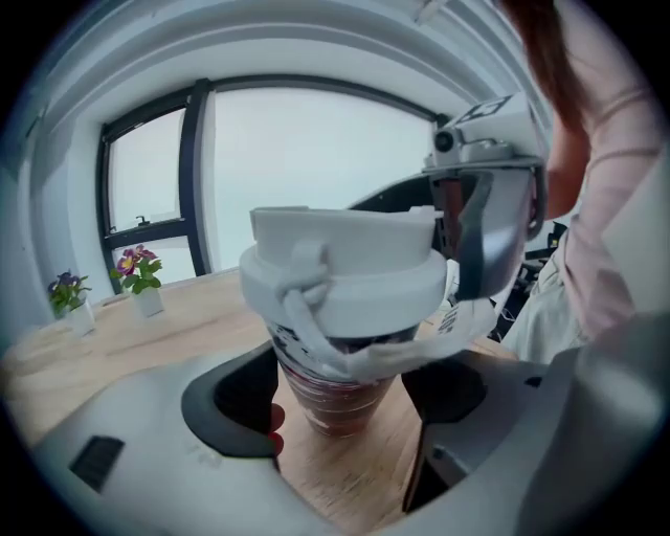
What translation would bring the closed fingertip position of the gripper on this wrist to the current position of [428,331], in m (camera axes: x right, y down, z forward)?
(0.149, 0.059, 0.129)

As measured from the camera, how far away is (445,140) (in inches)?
3.79

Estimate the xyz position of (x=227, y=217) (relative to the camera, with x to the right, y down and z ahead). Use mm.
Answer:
(-656, -292, 813)

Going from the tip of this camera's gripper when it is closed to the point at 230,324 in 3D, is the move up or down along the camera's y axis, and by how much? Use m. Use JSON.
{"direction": "down", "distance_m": 0.052}

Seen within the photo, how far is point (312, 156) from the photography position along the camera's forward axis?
822 millimetres

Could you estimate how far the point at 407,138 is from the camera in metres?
0.906

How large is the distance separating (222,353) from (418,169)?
1.425 m

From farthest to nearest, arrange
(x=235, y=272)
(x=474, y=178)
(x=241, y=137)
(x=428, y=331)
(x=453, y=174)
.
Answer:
(x=241, y=137) → (x=235, y=272) → (x=428, y=331) → (x=453, y=174) → (x=474, y=178)

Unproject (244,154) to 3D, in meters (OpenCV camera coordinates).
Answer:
(-0.533, -0.640, 0.716)

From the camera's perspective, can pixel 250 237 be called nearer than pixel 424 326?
No

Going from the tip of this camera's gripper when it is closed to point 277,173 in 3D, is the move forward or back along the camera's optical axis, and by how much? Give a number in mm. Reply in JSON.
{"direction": "forward", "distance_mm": 698}

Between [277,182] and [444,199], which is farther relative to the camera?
[277,182]

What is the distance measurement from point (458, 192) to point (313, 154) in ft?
3.157

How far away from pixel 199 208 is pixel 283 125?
0.679 meters

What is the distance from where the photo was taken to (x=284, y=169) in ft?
2.654

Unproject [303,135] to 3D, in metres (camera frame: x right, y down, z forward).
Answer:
(-0.202, -0.767, 0.762)

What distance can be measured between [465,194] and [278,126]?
1067 millimetres

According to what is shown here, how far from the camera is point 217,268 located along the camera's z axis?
88.5 centimetres

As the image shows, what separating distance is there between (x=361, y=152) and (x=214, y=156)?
0.900 meters

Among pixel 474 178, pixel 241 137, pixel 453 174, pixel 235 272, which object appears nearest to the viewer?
pixel 474 178

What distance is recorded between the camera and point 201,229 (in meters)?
0.731

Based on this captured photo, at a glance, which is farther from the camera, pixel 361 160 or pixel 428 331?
pixel 361 160

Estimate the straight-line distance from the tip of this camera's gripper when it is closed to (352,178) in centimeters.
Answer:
102.3

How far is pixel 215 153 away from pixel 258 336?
1056 mm

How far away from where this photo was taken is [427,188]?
4.99 inches

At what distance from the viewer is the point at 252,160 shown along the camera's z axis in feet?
2.439

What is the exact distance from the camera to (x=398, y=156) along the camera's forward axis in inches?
37.05
